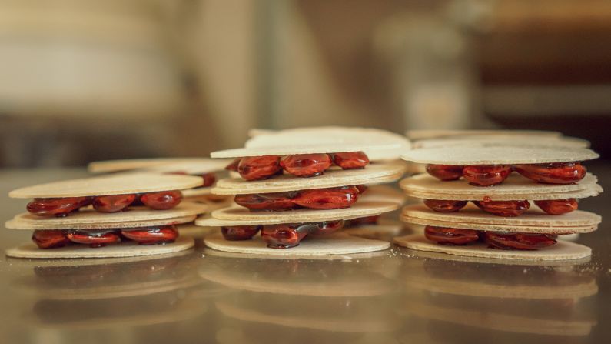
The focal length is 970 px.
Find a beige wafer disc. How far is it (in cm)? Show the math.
Pixel: (109, 218)
Edges: (4, 225), (204, 211)
Size in pixels = √((204 − 4)² + (225 − 211)²) = 200 px
Actual size ≈ 8.0 cm
Depth = focal length × actual size / size in pixels = 970 × 8.0 / 200 = 38.8 cm
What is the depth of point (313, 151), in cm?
37.8
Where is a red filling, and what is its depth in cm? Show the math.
Pixel: (300, 198)
Edges: (235, 202), (358, 195)
Size in pixels = √((358 − 235)² + (202 − 195)²) = 123 px
Actual size ≈ 5.0 cm
Depth = focal length × actual size / size in pixels = 970 × 5.0 / 123 = 39.4 cm
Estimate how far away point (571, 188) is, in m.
0.370
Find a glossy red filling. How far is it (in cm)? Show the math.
Pixel: (296, 164)
Edges: (225, 168), (368, 159)
Size in pixels = √((368 − 225)² + (168 − 159)²) = 143 px
Actual size ≈ 5.8 cm
Depth = focal length × actual size / size in pixels = 970 × 5.8 / 143 = 39.3 cm
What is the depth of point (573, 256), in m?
0.368
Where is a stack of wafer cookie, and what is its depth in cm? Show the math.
Pixel: (300, 197)
Edges: (196, 222), (402, 174)
Size in pixels = √((402 − 196)² + (222 − 174)²) = 212 px
Actual size ≈ 8.5 cm
Depth = focal length × actual size / size in pixels = 970 × 8.5 / 212 = 38.9 cm
